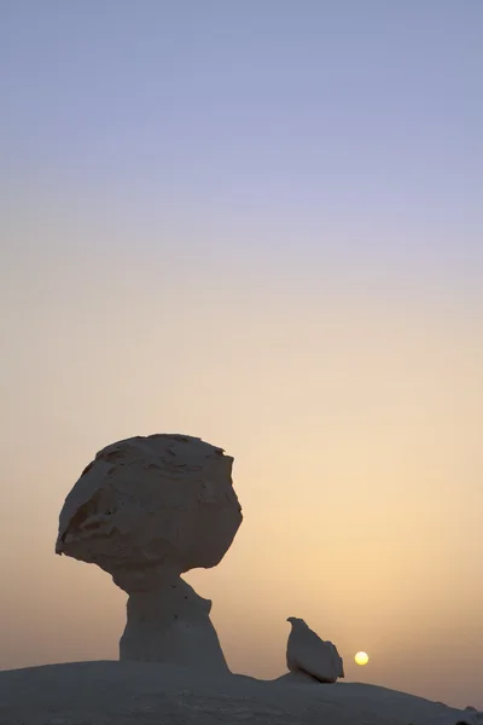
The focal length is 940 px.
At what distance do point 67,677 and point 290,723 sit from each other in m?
2.70

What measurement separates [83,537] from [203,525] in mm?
1954

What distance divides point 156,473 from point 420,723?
5760 mm

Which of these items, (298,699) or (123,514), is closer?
(298,699)

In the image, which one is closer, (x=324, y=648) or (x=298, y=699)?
(x=298, y=699)

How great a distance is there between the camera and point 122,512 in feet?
48.8

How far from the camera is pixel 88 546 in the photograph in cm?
1523

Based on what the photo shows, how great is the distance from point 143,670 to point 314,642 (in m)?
4.35

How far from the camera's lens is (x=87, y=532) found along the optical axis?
15.1 metres

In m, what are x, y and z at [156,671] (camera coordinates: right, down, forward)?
(-1.02, 3.71, 11.30)

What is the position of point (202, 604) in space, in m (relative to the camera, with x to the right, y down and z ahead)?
(-0.66, 4.09, 15.88)

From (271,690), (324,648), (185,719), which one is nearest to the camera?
(185,719)

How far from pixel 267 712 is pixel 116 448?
6256mm

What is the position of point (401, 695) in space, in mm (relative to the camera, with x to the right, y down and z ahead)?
(2211, 4597, 12977)

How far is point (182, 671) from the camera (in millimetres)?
11648

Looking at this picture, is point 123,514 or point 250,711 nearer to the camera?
point 250,711

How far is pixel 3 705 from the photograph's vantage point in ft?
31.8

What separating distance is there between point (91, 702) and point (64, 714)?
434mm

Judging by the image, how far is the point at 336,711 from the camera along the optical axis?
1074 cm

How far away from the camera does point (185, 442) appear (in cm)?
1577

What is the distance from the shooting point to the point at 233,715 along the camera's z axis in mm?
9664

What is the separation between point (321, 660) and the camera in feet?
47.7

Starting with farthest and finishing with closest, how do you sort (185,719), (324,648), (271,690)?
(324,648), (271,690), (185,719)
